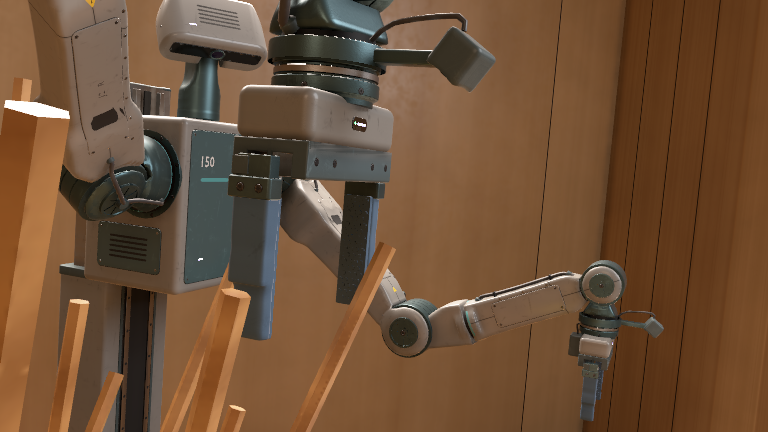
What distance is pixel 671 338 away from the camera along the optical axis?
2467 millimetres

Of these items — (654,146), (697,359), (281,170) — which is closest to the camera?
(281,170)

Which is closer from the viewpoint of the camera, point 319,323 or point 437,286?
point 319,323

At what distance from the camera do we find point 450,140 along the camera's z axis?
8.281 ft

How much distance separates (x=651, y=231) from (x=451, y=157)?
80.5 centimetres

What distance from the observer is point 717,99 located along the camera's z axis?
7.619 ft

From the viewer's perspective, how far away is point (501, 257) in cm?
265.8

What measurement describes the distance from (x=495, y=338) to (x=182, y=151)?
6.267 feet

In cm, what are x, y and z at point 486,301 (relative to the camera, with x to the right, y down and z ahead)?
(18.2, 15.2, 121.7)

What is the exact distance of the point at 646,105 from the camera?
103.41 inches

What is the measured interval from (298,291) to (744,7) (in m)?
1.750

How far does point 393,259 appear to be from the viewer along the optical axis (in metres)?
2.487

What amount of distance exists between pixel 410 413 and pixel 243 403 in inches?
25.05

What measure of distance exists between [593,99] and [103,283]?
2.130m

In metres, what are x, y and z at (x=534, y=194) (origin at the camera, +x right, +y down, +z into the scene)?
(0.589, -0.084, 2.685)

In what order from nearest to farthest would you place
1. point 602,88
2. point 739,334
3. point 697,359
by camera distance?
point 739,334 → point 697,359 → point 602,88

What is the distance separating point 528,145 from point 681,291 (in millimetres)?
766

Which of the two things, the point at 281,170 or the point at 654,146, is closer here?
the point at 281,170

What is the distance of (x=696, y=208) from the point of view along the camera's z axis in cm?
238.6

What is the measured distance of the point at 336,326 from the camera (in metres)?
2.431

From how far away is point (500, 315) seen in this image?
1207 millimetres

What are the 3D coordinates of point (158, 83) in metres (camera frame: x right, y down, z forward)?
(-0.699, -0.411, 2.126)

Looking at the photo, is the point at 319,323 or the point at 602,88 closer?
the point at 319,323
